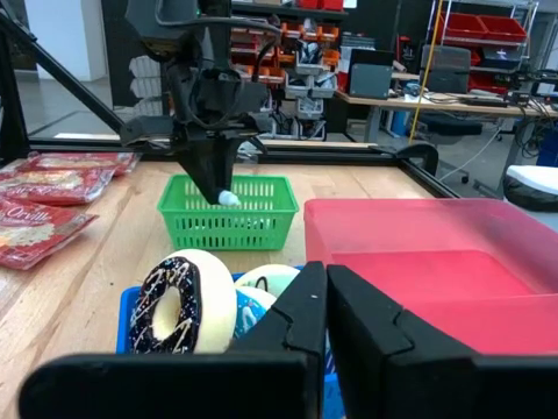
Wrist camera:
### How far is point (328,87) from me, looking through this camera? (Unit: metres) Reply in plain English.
Measured from the camera, point (328,87) is 2.56 m away.

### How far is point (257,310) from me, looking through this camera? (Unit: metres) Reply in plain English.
Measured from the camera, point (257,310) is 0.23 m away.

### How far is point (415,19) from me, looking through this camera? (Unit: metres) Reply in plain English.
Measured from the camera, point (415,19) is 3.26 m away.

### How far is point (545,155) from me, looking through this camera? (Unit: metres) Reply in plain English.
Measured from the camera, point (545,155) is 2.98 m away.

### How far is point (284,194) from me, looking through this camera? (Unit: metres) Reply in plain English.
Measured from the camera, point (284,194) is 0.49 m away.

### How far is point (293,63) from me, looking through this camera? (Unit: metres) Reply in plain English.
Measured from the camera, point (293,63) is 2.66 m away.

